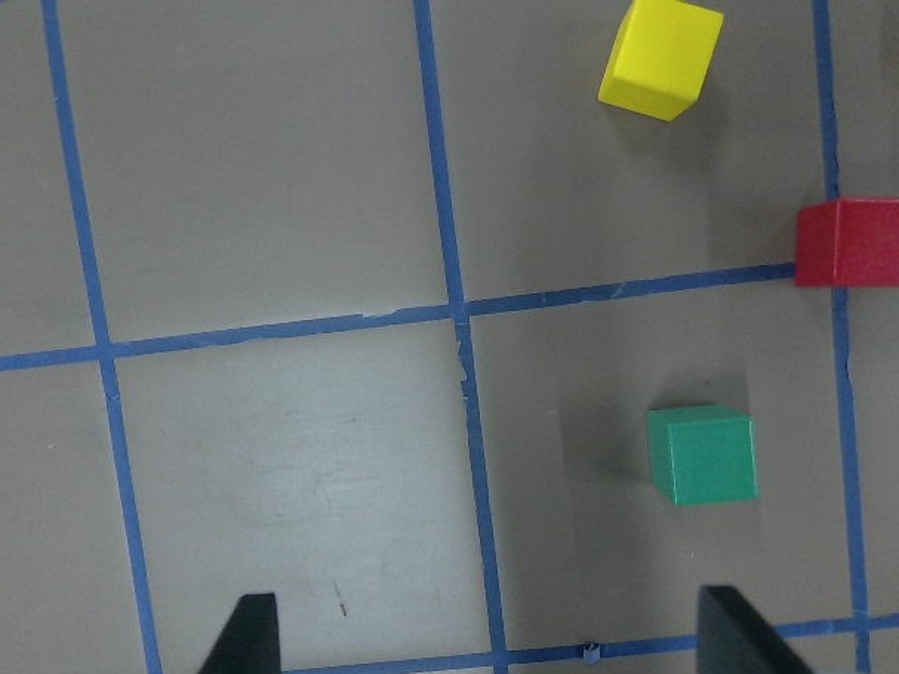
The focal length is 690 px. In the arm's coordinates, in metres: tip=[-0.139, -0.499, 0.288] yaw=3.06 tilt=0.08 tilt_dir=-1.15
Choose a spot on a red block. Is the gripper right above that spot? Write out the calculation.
Red block: pixel (847, 237)
Going straight down, the gripper lands at: (469, 424)
Offset right in the picture ≈ 0.216 m
Offset up in the picture ≈ 0.111 m
Picture right, in the arm's axes = (cos(yaw), sin(yaw)) = (cos(3.06), sin(3.06)) = (-0.997, 0.082)
Picture up, in the arm's axes = (-sin(yaw), cos(yaw)) = (-0.082, -0.997)
Move = offset right × picture right + offset up × picture up = 0.216 × (-0.997, 0.082) + 0.111 × (-0.082, -0.997) = (-0.224, -0.093) m
Goal = tip + move = (-0.139, -0.499) + (-0.224, -0.093) = (-0.363, -0.592) m
Length of the move = √((-0.224)² + (-0.093)²) = 0.243 m
Lined up (within 0.02 m)? 0.243 ≥ 0.02, so no
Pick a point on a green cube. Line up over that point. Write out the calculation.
Green cube: pixel (699, 445)
Going straight down, the gripper lands at: (469, 424)
Offset right in the picture ≈ 0.134 m
Offset up in the picture ≈ -0.007 m
Picture right, in the arm's axes = (cos(yaw), sin(yaw)) = (cos(3.06), sin(3.06)) = (-0.997, 0.082)
Picture up, in the arm's axes = (-sin(yaw), cos(yaw)) = (-0.082, -0.997)
Move = offset right × picture right + offset up × picture up = 0.134 × (-0.997, 0.082) + (-0.007) × (-0.082, -0.997) = (-0.133, 0.018) m
Goal = tip + move = (-0.139, -0.499) + (-0.133, 0.018) = (-0.272, -0.481) m
Length of the move = √((-0.133)² + 0.018²) = 0.134 m
Lined up already (within 0.02 m)? 0.134 ≥ 0.02, so no
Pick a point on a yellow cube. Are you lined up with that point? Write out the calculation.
Yellow cube: pixel (667, 37)
Going straight down, the gripper lands at: (469, 424)
Offset right in the picture ≈ 0.113 m
Offset up in the picture ≈ 0.224 m
Picture right, in the arm's axes = (cos(yaw), sin(yaw)) = (cos(3.06), sin(3.06)) = (-0.997, 0.082)
Picture up, in the arm's axes = (-sin(yaw), cos(yaw)) = (-0.082, -0.997)
Move = offset right × picture right + offset up × picture up = 0.113 × (-0.997, 0.082) + 0.224 × (-0.082, -0.997) = (-0.131, -0.214) m
Goal = tip + move = (-0.139, -0.499) + (-0.131, -0.214) = (-0.270, -0.713) m
Length of the move = √((-0.131)² + (-0.214)²) = 0.251 m
Lined up (within 0.02 m)? 0.251 ≥ 0.02, so no
